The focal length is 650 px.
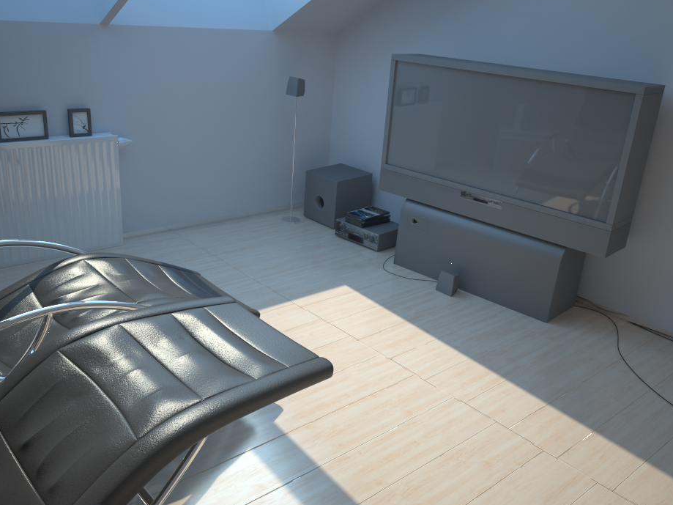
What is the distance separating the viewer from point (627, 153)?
349cm

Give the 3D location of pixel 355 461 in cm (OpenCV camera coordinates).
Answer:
(8, 85, 265)

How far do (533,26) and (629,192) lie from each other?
51.0 inches

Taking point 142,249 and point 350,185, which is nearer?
point 142,249

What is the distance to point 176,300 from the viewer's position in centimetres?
271

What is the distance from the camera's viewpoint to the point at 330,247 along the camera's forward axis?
4.97 metres

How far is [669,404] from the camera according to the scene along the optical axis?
3222 mm

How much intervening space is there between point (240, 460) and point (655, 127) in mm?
2867

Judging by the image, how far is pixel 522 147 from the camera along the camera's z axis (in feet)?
12.8

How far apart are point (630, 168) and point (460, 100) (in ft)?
3.70

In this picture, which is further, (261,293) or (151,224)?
(151,224)

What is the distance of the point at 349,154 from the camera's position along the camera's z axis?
5731 mm

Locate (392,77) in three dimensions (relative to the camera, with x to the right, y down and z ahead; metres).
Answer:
(0.38, -1.20, 4.45)

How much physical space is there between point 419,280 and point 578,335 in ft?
3.63

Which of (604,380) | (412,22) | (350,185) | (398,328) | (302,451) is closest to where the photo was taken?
(302,451)

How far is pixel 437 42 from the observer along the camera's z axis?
189 inches

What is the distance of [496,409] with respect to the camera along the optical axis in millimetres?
3072

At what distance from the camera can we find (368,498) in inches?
96.7

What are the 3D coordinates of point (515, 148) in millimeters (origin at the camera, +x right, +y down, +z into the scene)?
(1085, -631, 3950)

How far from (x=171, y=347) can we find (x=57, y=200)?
8.78 feet

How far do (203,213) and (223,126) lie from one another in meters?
0.71

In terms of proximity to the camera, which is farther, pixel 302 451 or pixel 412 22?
pixel 412 22

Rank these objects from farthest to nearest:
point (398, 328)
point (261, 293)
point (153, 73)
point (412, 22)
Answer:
point (412, 22) > point (153, 73) > point (261, 293) > point (398, 328)
